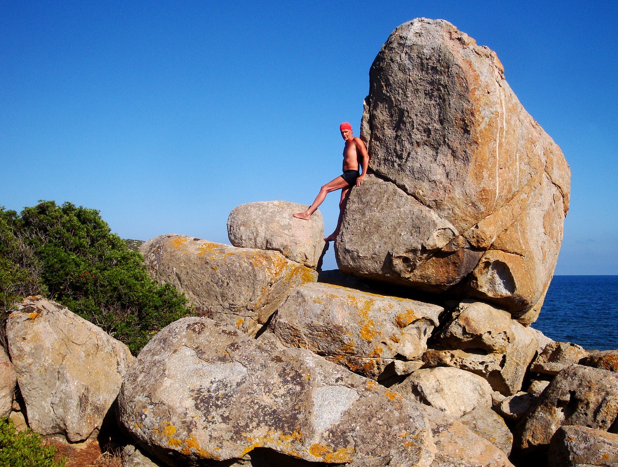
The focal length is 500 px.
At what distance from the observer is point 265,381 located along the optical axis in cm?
558

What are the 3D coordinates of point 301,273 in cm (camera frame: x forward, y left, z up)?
(919, 13, -74)

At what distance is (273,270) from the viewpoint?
8.57 meters

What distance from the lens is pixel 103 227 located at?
8.41 metres

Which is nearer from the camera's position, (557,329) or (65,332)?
(65,332)

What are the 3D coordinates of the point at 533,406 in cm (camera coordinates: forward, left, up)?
(700, -316, -243)

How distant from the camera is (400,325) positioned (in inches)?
311

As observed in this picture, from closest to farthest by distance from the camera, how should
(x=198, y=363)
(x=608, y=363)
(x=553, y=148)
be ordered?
(x=198, y=363) < (x=608, y=363) < (x=553, y=148)

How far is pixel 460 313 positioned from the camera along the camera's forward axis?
8.64m

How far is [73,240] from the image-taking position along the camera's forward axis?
7855mm

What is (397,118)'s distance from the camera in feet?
28.9

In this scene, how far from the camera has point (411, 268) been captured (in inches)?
337

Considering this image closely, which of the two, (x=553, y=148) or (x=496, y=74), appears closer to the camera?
(x=496, y=74)

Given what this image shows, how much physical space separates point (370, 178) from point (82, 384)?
568cm

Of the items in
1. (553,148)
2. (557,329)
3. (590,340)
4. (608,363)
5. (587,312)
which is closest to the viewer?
(608,363)

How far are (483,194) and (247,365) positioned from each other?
4.91 meters

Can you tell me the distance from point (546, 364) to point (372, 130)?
5.28 metres

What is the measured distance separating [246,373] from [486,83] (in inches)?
234

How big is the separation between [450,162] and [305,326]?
360 centimetres

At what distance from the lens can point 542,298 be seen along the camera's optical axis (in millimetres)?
10414

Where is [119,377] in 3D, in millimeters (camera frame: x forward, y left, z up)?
(6633, 2532, -1918)

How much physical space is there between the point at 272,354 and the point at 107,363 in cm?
235

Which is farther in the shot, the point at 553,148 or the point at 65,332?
the point at 553,148
